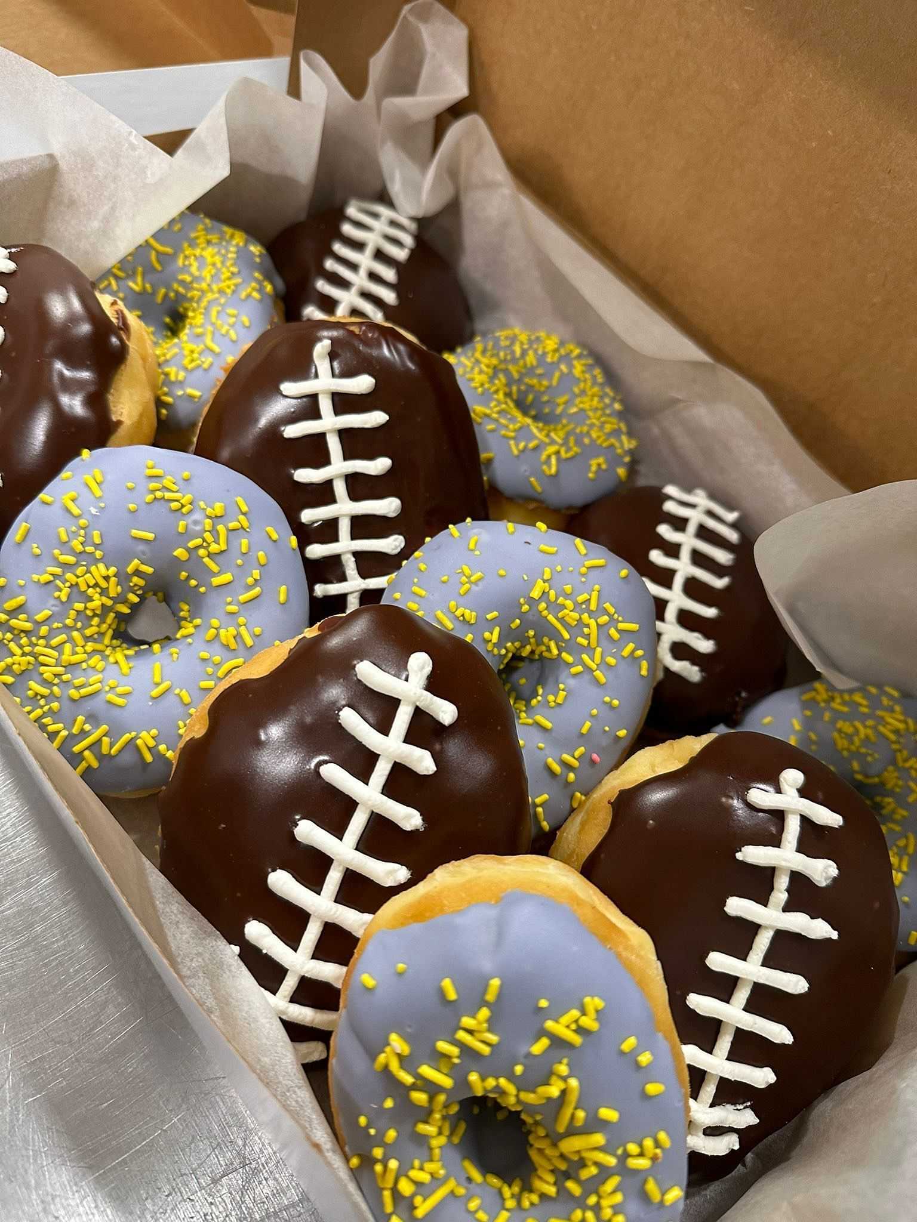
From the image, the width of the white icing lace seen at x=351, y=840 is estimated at 1.1in.
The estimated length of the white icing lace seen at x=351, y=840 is 3.7in.
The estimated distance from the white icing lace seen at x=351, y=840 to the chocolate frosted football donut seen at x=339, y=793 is 0.4in.
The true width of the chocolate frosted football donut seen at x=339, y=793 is 3.4in.
